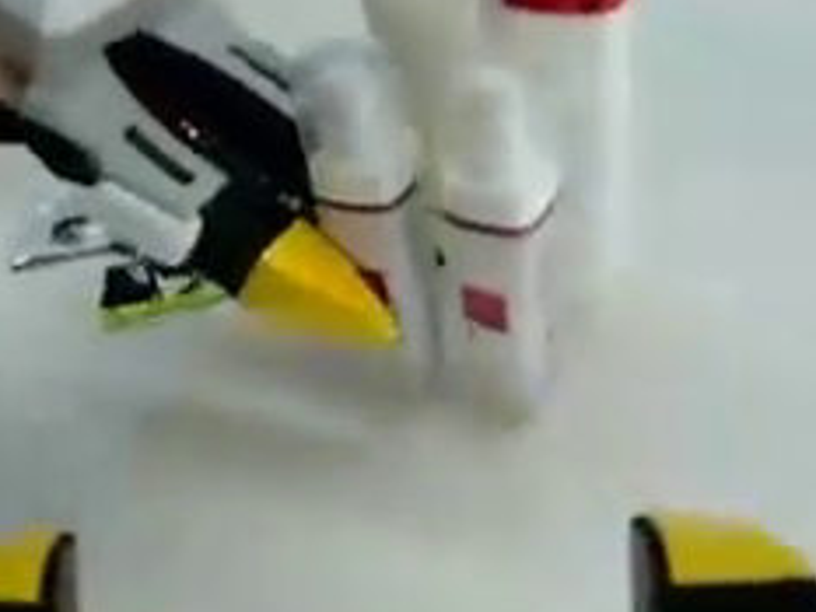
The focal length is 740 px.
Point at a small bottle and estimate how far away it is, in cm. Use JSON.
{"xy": [495, 173], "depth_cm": 18.1}
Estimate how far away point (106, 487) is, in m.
0.236
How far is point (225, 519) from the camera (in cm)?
21.9
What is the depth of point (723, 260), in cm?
26.9
